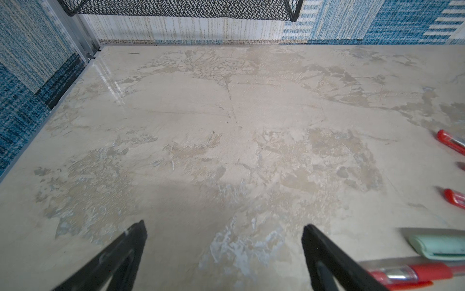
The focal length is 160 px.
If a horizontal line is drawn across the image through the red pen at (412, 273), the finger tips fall above it.
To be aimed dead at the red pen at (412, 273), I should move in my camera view down.
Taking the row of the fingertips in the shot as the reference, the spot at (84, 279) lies below it.
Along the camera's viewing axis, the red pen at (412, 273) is 13.0 cm out.
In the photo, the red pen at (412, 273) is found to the right of the gripper.
